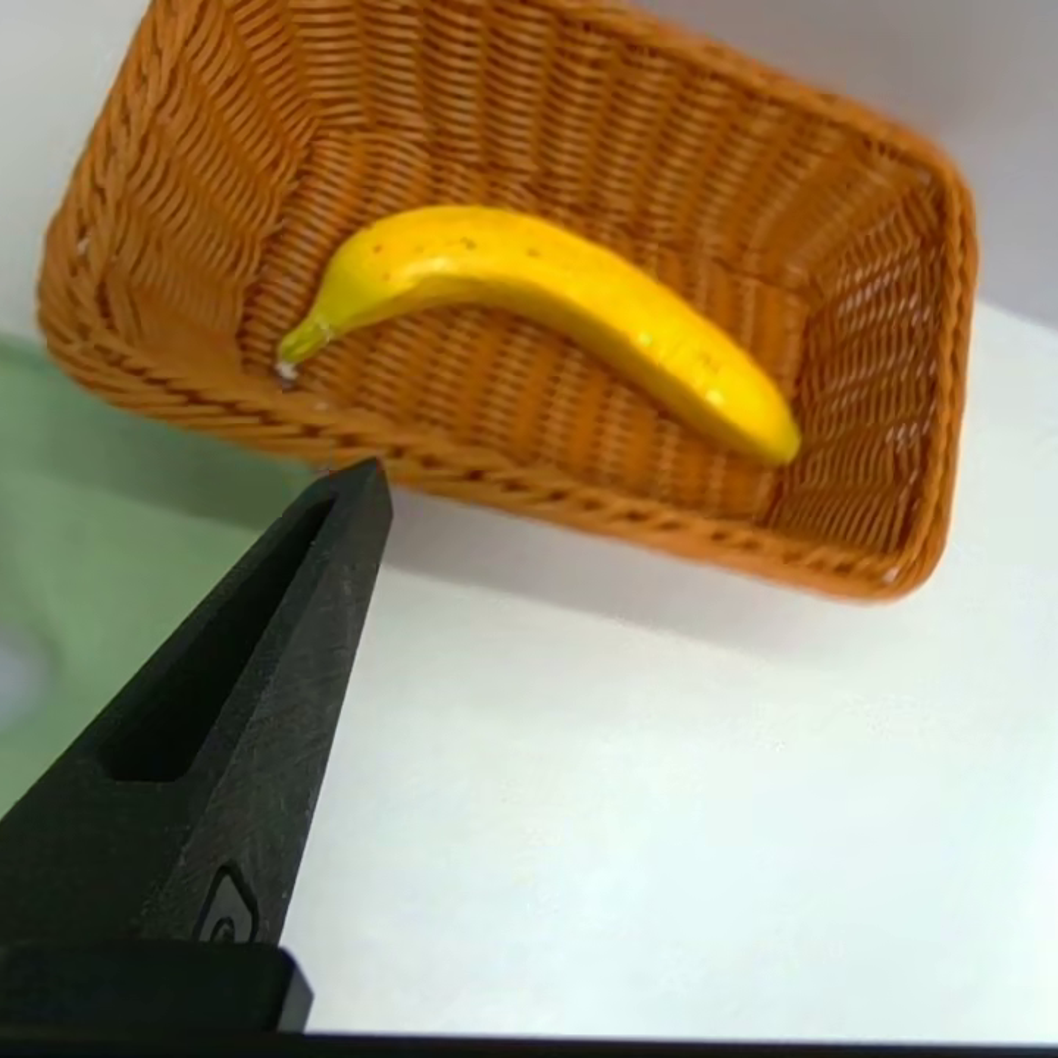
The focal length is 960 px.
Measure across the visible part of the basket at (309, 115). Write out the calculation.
Actual size ≈ 29.8 cm
Edges: (90, 139), (964, 361)
Size in pixels = √((964 − 90)² + (361 − 139)²) = 902 px
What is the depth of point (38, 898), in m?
0.06
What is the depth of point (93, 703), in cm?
31.7
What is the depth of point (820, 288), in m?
0.43
